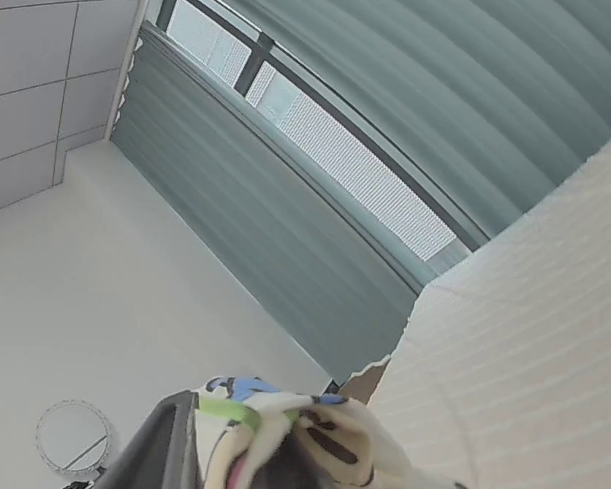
Question: Distance of point 397,206 from the lens?
Answer: 2.22 metres

Question: depth of point 104,402
Answer: 2.27 metres

Question: What is the distance between the camera and point 479,211?
Answer: 1.93 metres

